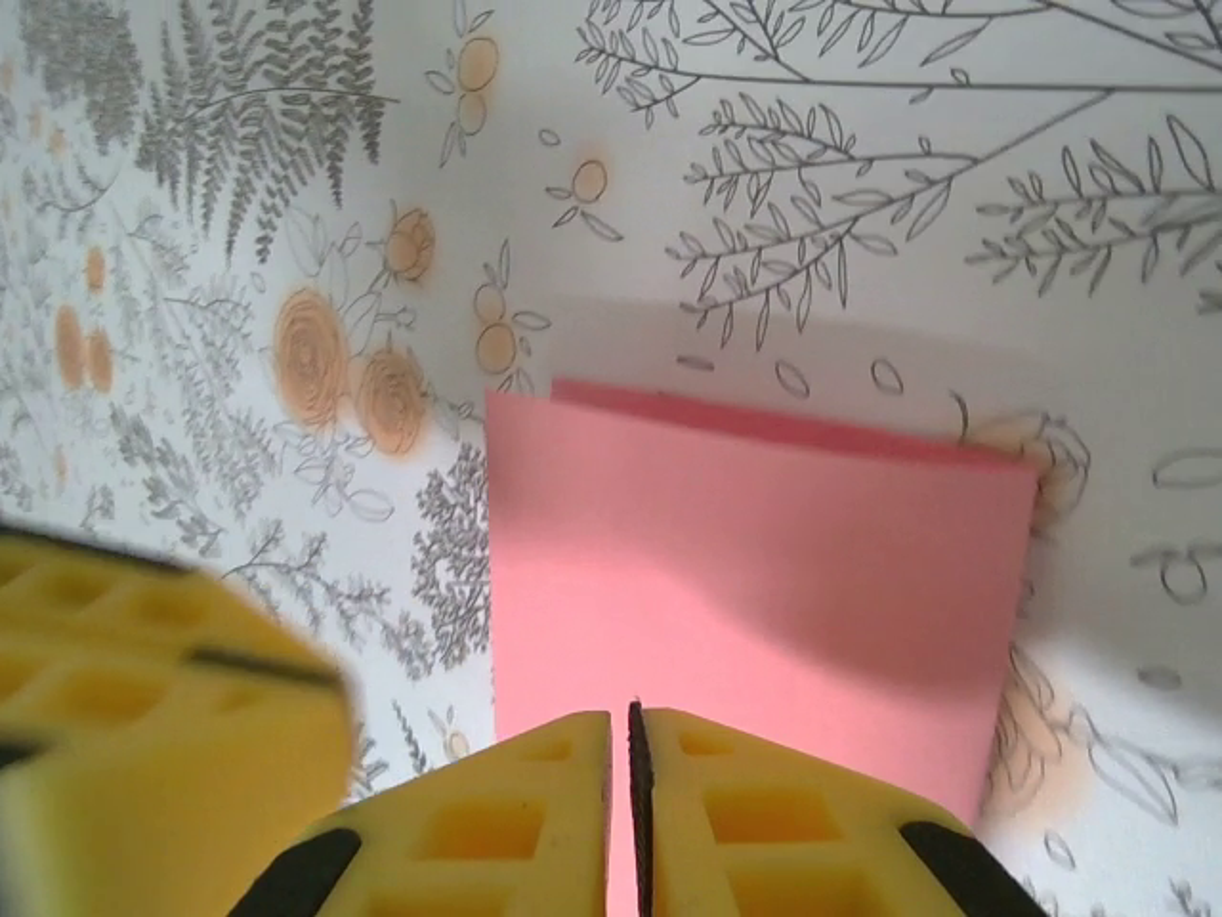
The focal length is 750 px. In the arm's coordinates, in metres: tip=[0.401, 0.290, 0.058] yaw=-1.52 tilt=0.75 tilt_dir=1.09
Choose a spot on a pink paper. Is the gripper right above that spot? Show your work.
Pink paper: pixel (795, 581)
Spot straight below the gripper: (757, 663)
Error right in the picture ≈ 0.007 m
Error up in the picture ≈ 0.016 m
Picture right, in the arm's axes = (cos(yaw), sin(yaw)) = (cos(-1.52), sin(-1.52)) = (0.051, -0.999)
Picture up, in the arm's axes = (-sin(yaw), cos(yaw)) = (0.999, 0.051)
Move = error right × picture right + error up × picture up = 0.007 × (0.051, -0.999) + 0.016 × (0.999, 0.051) = (0.016, -0.006) m
Goal = tip + move = (0.401, 0.290) + (0.016, -0.006) = (0.417, 0.284) m
Distance to move = √(0.016² + (-0.006)²) = 0.017 m
Lined up (within 0.02 m)? 0.017 < 0.02, so yes
